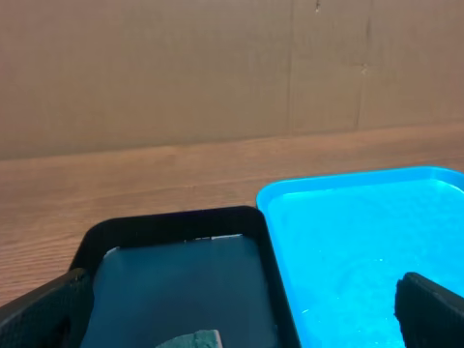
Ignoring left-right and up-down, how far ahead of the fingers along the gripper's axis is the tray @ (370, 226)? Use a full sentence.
The approach depth from the fingertips to the tray @ (370, 226) is about 9.4 in.
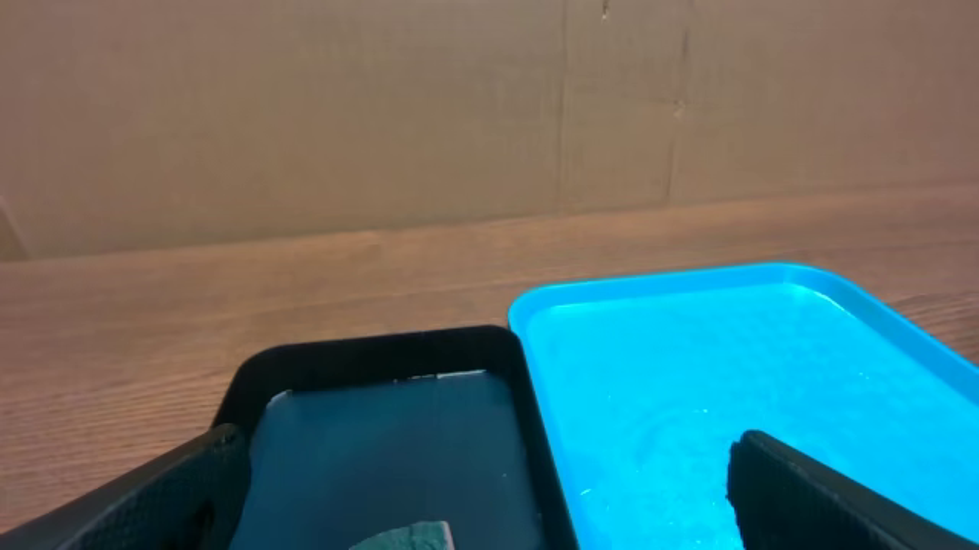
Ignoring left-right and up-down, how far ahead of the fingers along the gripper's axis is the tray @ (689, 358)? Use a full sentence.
The approach depth from the fingertips to the tray @ (689, 358) is about 9.4 in.
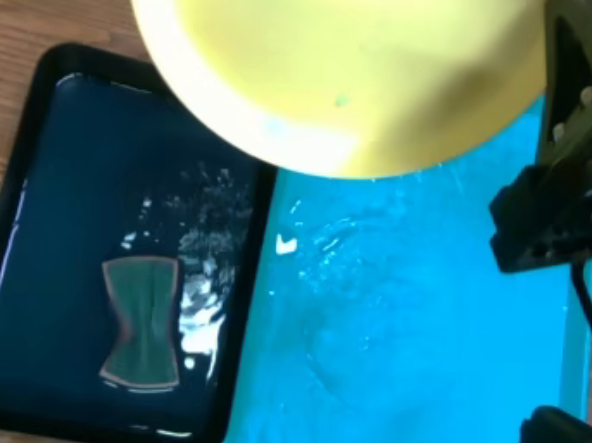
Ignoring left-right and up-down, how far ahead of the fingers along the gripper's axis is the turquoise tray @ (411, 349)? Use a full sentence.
The approach depth from the fingertips to the turquoise tray @ (411, 349) is about 11.8 in.
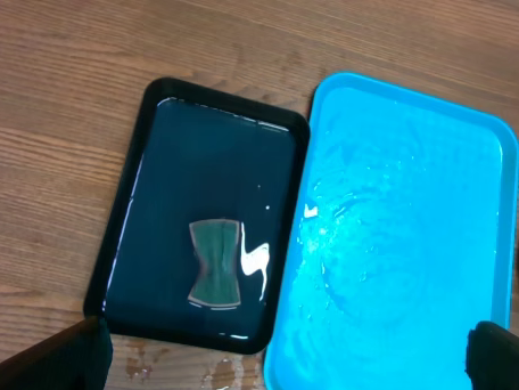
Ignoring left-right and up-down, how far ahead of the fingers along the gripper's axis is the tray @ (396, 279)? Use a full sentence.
The approach depth from the fingertips to the tray @ (396, 279) is about 11.9 in.
